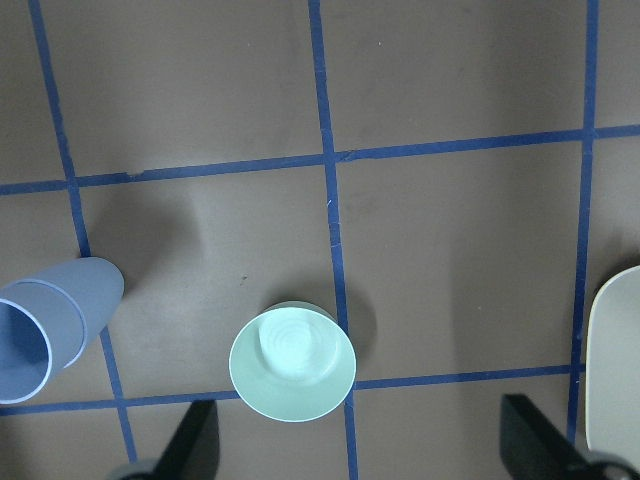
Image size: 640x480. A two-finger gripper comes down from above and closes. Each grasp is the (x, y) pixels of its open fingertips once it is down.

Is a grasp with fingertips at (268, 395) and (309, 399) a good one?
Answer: No

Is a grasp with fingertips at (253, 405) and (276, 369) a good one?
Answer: Yes

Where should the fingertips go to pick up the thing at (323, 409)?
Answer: [[328, 360], [363, 364]]

